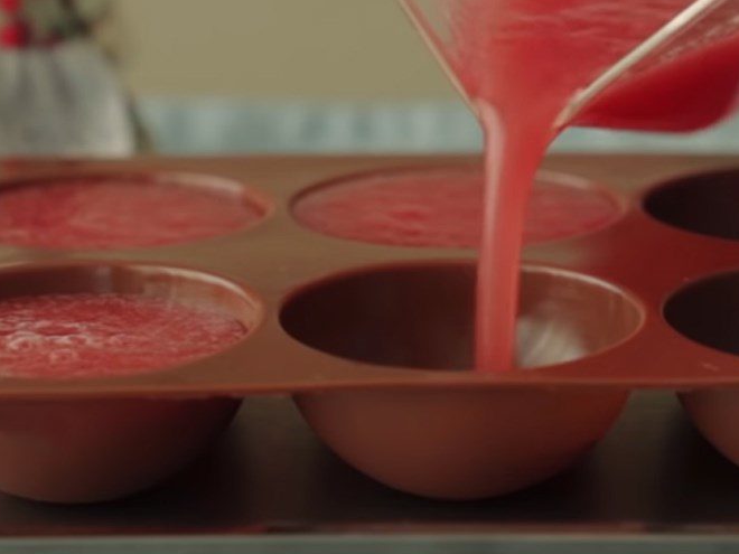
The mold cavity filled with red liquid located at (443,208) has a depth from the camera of 0.624 m.
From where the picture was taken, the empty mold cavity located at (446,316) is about 0.576 m away.
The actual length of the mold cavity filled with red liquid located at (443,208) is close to 0.070 m.
